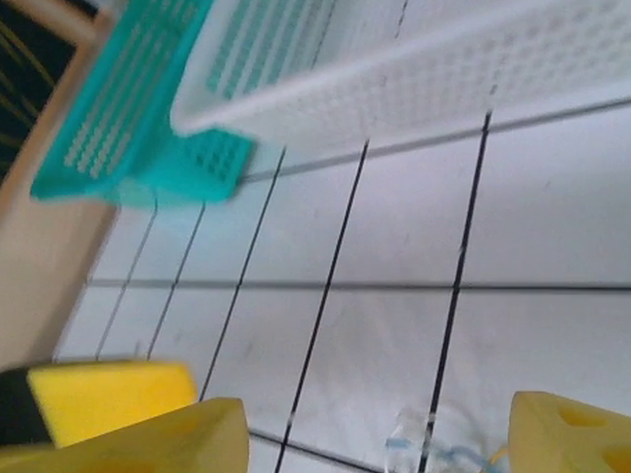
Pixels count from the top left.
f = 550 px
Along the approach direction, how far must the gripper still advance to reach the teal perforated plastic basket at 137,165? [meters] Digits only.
0.307
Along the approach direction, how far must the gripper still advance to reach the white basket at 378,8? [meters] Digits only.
0.427
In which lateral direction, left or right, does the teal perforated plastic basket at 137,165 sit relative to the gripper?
left
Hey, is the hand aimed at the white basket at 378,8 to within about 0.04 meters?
yep
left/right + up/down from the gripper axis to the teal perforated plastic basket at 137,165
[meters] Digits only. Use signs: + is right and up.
[-0.168, -0.068]
